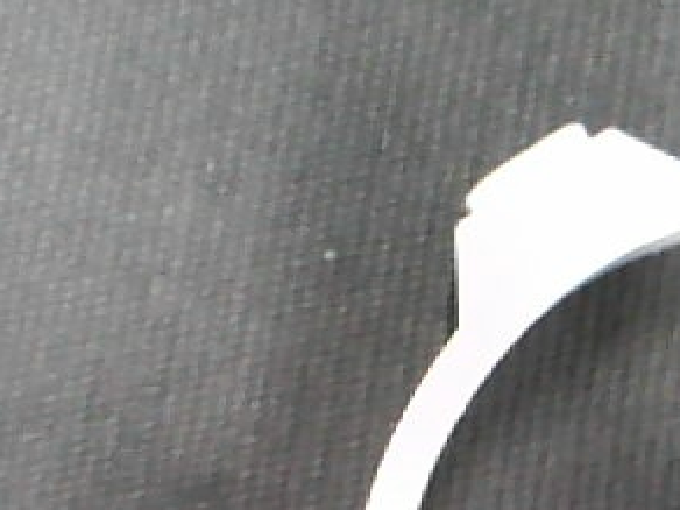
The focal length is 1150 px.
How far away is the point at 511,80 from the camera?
0.184m

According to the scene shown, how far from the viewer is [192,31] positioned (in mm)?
192

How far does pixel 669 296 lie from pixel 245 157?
7.0 cm

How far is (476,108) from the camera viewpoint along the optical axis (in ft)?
0.605

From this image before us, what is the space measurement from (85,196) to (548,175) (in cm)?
8.7

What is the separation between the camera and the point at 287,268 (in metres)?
0.184

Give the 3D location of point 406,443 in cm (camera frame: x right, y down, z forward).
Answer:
(0.7, 2.1, 12.4)

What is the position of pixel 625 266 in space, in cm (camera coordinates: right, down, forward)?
(4.4, 0.2, 17.8)

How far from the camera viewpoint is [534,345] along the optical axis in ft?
0.584

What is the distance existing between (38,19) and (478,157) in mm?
76

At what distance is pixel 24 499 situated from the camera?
0.183 meters

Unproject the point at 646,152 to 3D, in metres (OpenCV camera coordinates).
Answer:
(0.037, -0.012, 0.139)

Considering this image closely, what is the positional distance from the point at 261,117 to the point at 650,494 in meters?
0.085

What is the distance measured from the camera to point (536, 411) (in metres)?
0.176

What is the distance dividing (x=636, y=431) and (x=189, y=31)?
0.315ft

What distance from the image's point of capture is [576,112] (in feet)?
0.597

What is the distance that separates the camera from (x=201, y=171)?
18.8 cm

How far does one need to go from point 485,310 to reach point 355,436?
0.057 meters
